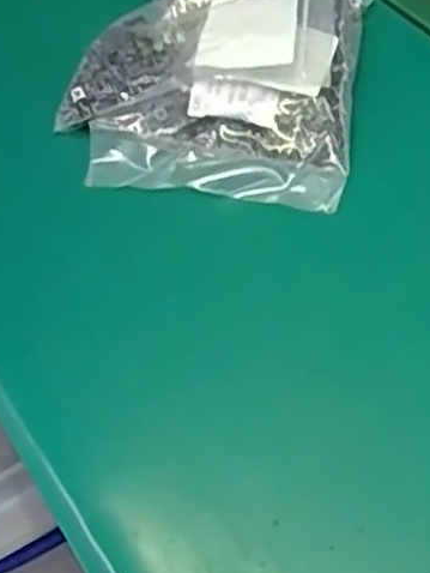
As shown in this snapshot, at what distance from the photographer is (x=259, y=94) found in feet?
1.417

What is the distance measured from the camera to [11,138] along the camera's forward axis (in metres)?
1.151

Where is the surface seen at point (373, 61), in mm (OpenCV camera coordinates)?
(88, -124, 464)

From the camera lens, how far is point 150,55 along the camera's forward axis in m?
0.462

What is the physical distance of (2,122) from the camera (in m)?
1.113

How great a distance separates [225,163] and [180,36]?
9.1cm

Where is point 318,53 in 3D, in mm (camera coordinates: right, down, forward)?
(53, -119, 434)

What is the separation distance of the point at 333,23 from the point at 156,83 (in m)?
0.104

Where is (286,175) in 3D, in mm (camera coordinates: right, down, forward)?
(37, -55, 424)

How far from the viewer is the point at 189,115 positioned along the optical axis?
1.433 ft

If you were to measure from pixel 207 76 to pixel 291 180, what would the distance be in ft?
0.217

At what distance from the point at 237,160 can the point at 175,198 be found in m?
0.037

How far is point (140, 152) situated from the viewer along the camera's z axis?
44.0cm

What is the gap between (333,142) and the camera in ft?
1.360

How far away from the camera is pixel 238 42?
1.429 ft

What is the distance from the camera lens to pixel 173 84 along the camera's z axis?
0.432m
